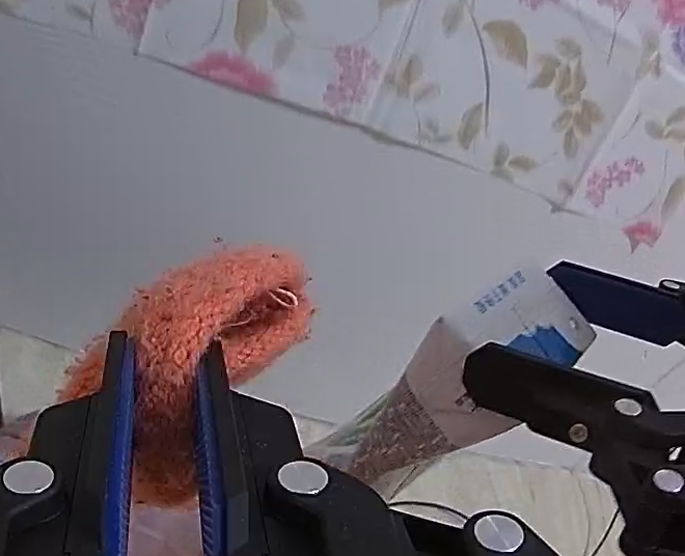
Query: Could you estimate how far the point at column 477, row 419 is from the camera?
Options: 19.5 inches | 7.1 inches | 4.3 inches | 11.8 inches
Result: 7.1 inches
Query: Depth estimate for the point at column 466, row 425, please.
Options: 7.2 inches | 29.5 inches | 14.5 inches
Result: 7.2 inches
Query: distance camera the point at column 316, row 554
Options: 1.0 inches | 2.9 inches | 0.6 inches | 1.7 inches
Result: 2.9 inches
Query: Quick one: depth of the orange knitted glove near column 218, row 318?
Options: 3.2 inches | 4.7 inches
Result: 4.7 inches
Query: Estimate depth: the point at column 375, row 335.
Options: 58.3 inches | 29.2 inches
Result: 29.2 inches
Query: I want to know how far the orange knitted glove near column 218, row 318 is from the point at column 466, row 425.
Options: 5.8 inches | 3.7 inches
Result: 3.7 inches
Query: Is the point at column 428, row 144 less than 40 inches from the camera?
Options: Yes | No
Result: Yes
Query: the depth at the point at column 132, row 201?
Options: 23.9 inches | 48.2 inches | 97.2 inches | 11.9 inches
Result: 23.9 inches
